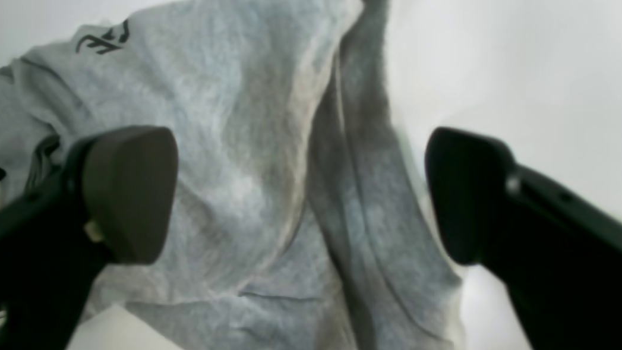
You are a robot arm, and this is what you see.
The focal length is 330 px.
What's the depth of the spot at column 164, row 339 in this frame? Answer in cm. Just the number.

22.3

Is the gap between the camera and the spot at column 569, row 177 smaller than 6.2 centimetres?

no

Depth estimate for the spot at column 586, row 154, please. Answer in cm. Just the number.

9.6

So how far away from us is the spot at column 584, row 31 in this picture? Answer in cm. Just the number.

9.4

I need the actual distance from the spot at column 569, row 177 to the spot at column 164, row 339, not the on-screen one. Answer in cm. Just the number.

24.5

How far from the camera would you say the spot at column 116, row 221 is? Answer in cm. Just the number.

6.7

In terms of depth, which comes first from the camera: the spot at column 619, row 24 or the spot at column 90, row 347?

spot at column 619, row 24

